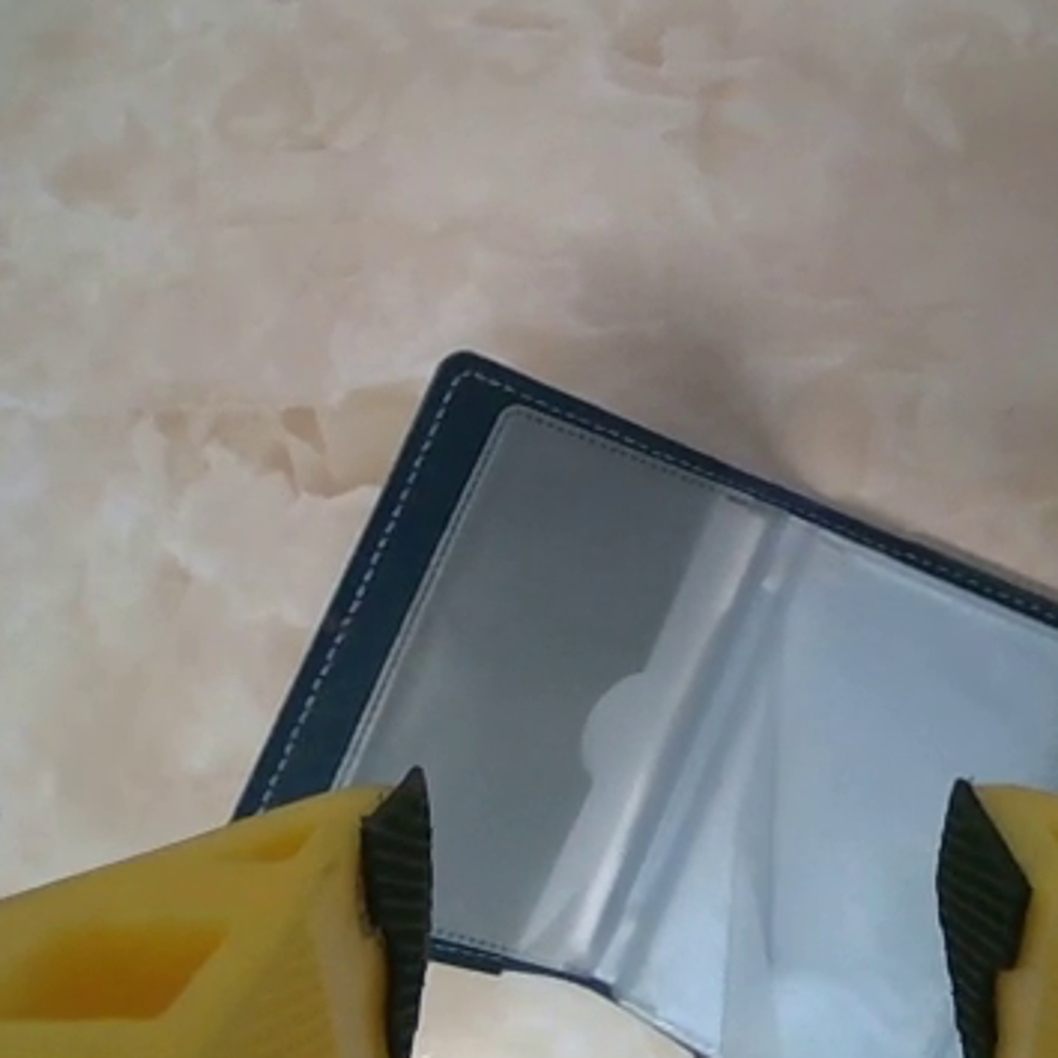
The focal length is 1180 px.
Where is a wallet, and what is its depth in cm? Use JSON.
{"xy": [691, 700], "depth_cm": 22.5}
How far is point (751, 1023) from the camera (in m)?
0.21
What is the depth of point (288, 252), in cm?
28.4
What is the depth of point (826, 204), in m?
0.25
